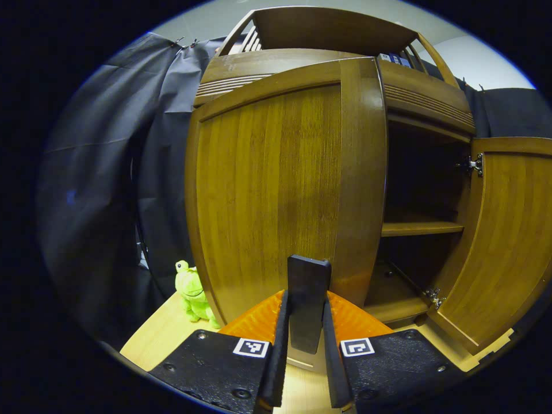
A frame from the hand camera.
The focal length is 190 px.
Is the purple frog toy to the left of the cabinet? The frog toy to the left of the cabinet is green, not purple.
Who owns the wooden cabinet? Can't tell from the photo.
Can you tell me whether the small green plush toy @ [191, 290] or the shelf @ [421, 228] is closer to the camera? shelf
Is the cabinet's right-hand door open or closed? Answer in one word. Open
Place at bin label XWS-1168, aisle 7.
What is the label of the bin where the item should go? The item should go to the bin labelled XWS-1168.
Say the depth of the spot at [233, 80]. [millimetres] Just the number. 228
